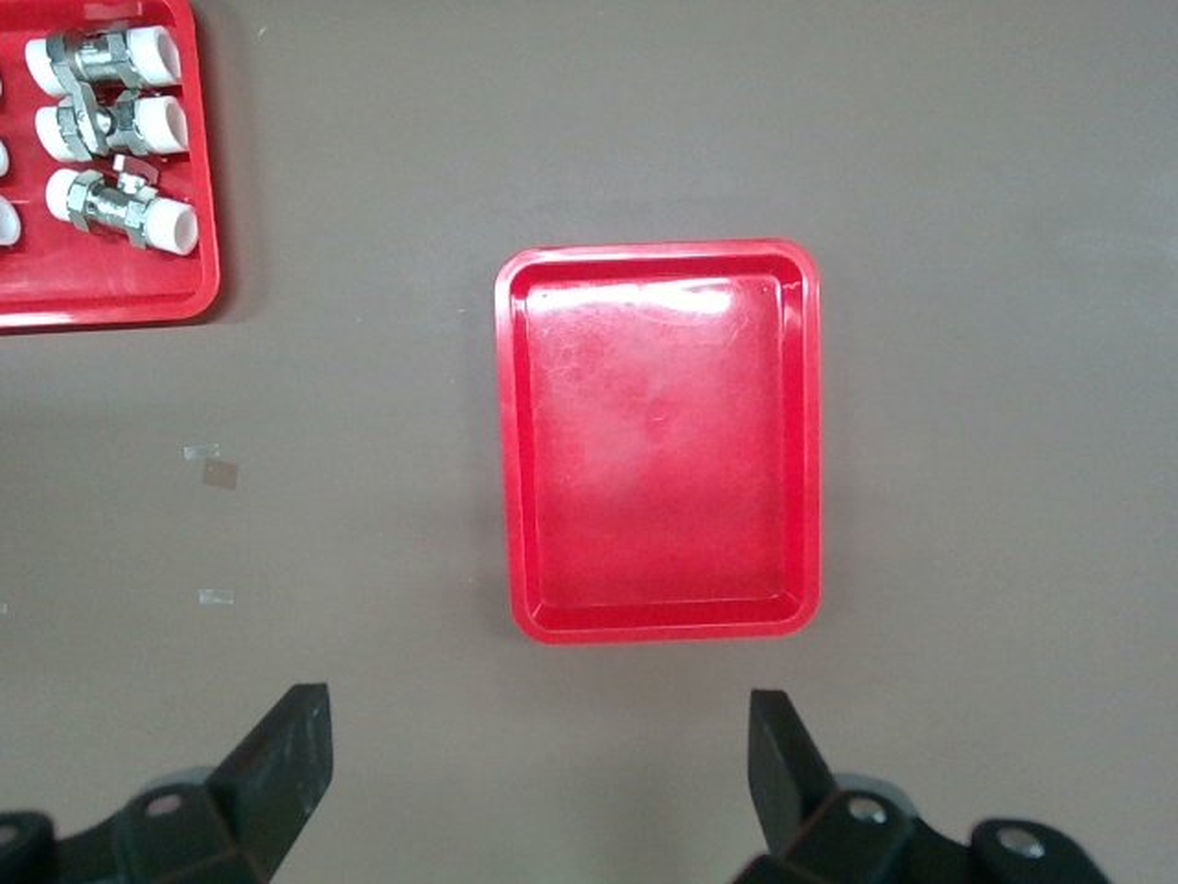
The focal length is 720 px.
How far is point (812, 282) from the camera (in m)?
0.578
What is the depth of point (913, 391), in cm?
61.5
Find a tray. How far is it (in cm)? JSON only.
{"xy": [661, 444], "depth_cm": 62.0}
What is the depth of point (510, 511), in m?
0.600
